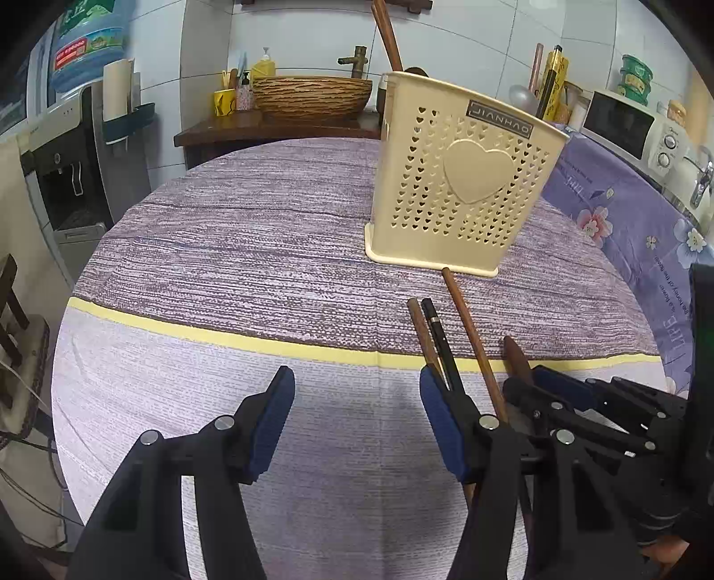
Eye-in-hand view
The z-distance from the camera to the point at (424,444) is 13.4 centimeters.
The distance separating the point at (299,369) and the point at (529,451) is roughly 12.9 centimeters.
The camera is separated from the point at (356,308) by 19.6 centimeters.
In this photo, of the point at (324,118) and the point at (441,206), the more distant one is the point at (324,118).
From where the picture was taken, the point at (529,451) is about 6.3 centimeters away.
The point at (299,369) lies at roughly 15.8 centimeters from the camera.
